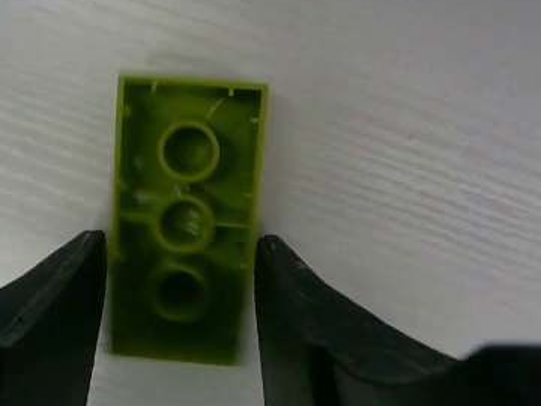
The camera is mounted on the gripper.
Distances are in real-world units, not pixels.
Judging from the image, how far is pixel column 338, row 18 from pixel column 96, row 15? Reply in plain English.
~6cm
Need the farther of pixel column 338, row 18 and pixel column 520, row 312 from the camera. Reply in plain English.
Pixel column 520, row 312 is the more distant one.
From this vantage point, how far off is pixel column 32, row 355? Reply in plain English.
I'd say 9cm.
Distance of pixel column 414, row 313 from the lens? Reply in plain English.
The depth is 16cm.
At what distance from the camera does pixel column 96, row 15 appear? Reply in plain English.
Roughly 13cm.
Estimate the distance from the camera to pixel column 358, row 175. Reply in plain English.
That's 15cm.
